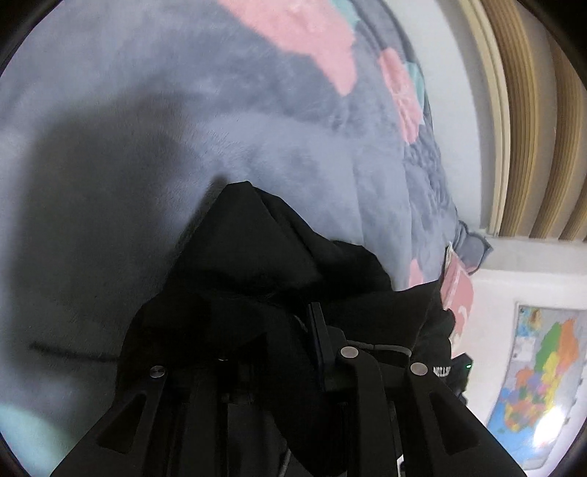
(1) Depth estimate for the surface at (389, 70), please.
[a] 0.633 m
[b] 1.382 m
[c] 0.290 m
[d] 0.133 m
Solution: c
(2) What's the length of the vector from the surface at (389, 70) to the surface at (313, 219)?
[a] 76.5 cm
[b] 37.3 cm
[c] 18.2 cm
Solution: b
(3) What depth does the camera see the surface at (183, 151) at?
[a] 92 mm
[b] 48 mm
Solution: a
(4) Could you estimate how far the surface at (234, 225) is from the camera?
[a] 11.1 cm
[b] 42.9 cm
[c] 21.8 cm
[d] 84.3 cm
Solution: a
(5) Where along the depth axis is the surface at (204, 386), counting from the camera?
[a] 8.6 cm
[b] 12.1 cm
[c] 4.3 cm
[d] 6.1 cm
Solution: d
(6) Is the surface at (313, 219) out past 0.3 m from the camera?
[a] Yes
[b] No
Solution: b
